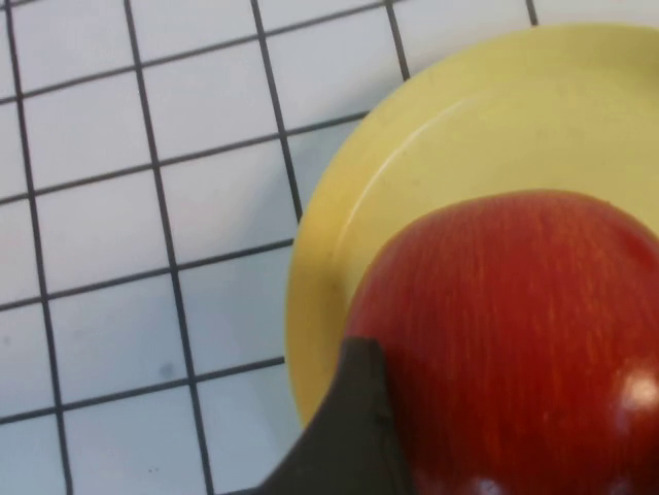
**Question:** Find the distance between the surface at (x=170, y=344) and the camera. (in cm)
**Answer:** 22.3cm

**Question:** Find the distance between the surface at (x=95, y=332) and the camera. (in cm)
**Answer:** 22.7cm

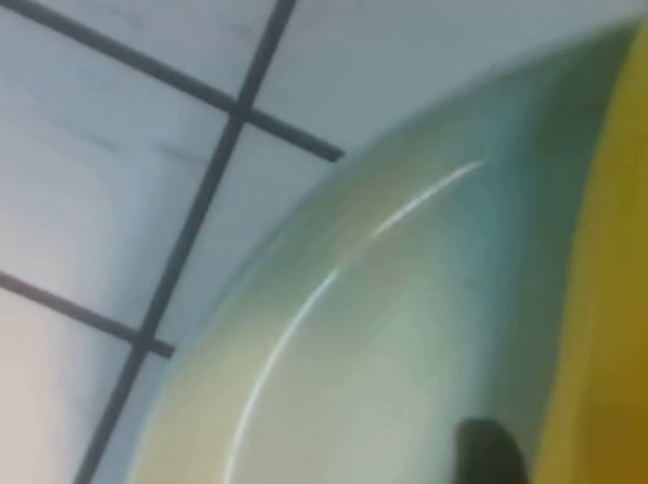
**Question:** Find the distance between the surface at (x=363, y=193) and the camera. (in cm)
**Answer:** 16.7cm

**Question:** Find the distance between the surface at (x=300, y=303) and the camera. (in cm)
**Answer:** 17.3cm

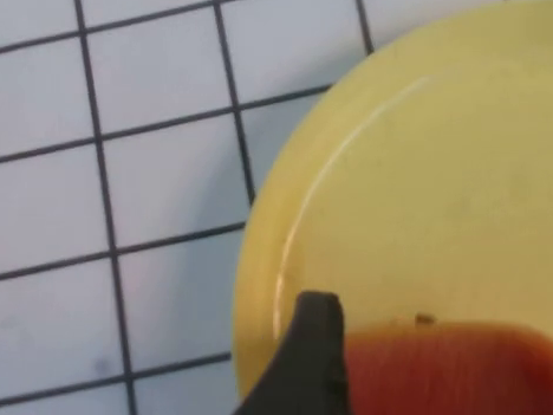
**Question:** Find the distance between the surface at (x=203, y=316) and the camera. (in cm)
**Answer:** 23.5cm

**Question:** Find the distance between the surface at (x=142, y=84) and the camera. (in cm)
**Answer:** 25.5cm

